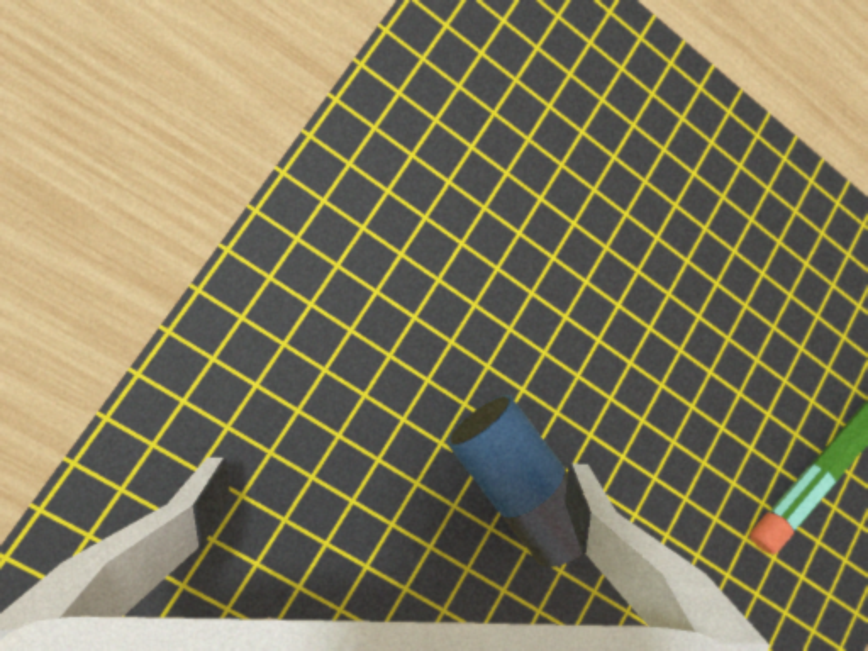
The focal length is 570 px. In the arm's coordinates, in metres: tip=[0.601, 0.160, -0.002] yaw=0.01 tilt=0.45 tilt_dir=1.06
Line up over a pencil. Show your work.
Pencil: at (812, 484)
Where the gripper would land: (386, 465)
Error right in the picture: about 0.163 m
Error up in the picture: about -0.011 m
Picture right, in the arm's axes = (cos(yaw), sin(yaw)) = (cos(0.01), sin(0.01)) = (1.000, 0.010)
Picture up, in the arm's axes = (-sin(yaw), cos(yaw)) = (-0.010, 1.000)
Move = error right * picture right + error up * picture up = 0.163 * (1.000, 0.010) + (-0.011) * (-0.010, 1.000) = (0.163, -0.009) m
Goal = tip + move = (0.601, 0.160) + (0.163, -0.009) = (0.764, 0.151) m
Length of the move = sqrt(0.163^2 + (-0.009)^2) = 0.163 m
Lined up before the move (within 0.02 m)? 0.163 >= 0.02, so no
